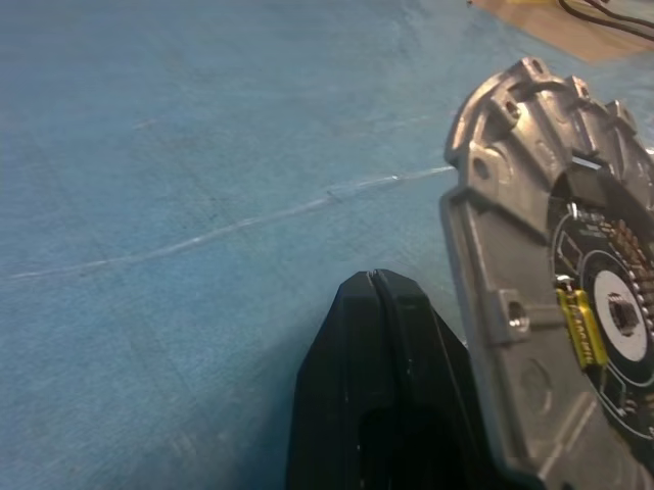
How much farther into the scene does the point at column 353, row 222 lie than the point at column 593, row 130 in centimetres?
5.0cm.
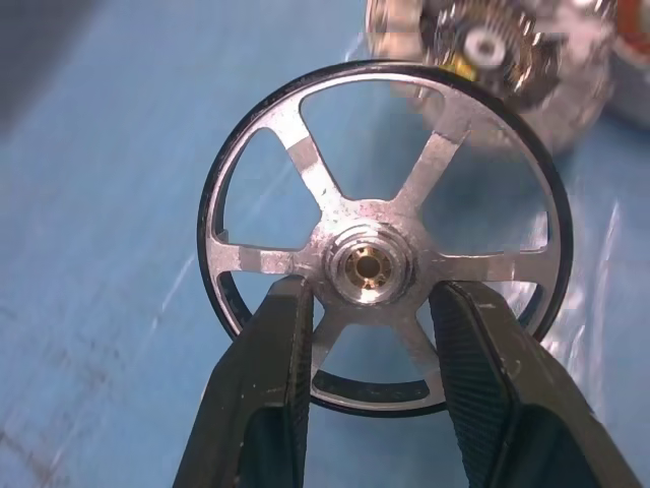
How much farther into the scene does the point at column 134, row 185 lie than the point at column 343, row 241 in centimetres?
14.5cm.
